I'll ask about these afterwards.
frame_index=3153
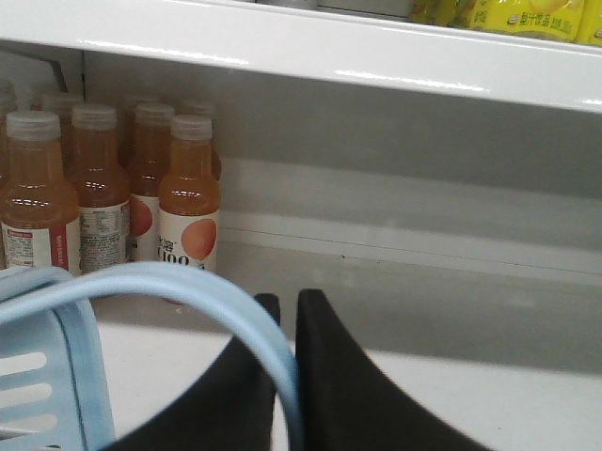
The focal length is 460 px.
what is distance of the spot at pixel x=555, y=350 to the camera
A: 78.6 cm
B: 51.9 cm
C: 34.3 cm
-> B
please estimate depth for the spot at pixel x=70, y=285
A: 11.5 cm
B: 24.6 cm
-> A
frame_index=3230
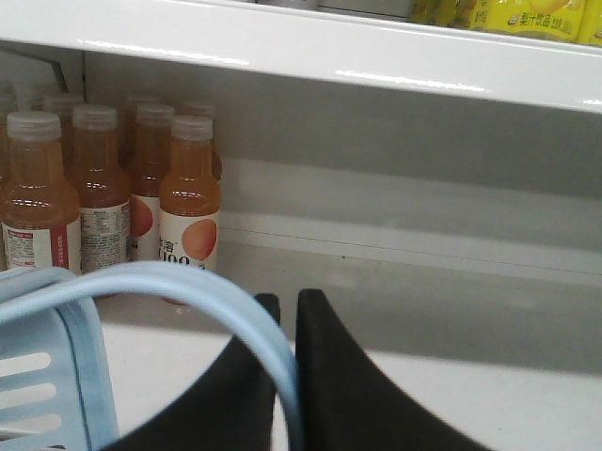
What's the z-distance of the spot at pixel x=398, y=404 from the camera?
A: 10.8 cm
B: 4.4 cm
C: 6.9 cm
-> C
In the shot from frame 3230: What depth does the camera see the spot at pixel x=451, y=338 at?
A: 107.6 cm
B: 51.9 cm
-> B
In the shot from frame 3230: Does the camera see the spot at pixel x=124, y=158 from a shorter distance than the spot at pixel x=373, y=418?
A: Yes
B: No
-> B
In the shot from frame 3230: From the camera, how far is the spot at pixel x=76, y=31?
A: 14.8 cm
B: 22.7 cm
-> B
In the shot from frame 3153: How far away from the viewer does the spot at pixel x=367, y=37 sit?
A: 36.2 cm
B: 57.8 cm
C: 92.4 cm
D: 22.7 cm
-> D
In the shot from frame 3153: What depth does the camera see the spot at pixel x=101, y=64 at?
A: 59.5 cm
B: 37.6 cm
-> A
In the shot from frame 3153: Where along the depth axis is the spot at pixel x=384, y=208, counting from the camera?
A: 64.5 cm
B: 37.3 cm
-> A
